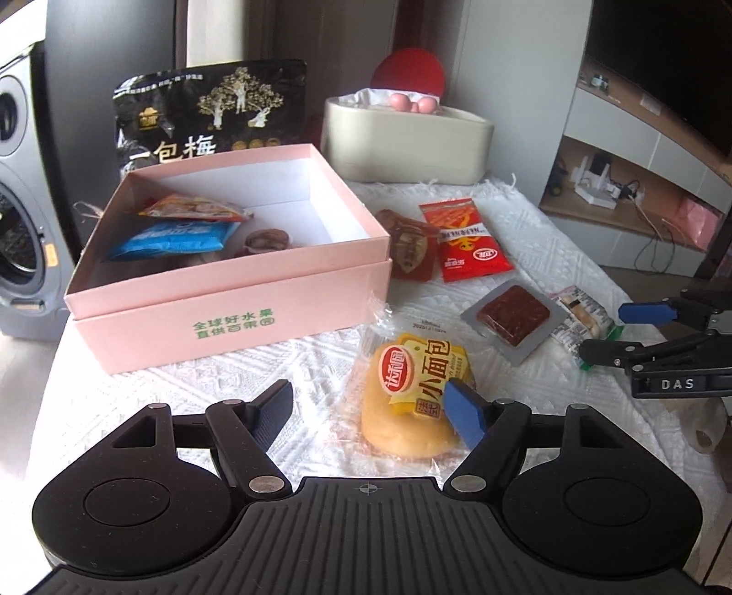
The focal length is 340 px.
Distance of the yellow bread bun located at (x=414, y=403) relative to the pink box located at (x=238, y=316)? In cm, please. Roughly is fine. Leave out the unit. 11
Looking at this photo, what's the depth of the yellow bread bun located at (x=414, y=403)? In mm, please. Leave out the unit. 140
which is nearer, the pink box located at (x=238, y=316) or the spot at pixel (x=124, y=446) spot at pixel (x=124, y=446)
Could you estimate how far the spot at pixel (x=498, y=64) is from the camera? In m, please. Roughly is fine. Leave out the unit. 0.79
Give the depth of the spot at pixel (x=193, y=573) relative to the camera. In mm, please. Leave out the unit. 34
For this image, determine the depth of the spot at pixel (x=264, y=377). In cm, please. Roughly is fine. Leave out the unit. 20
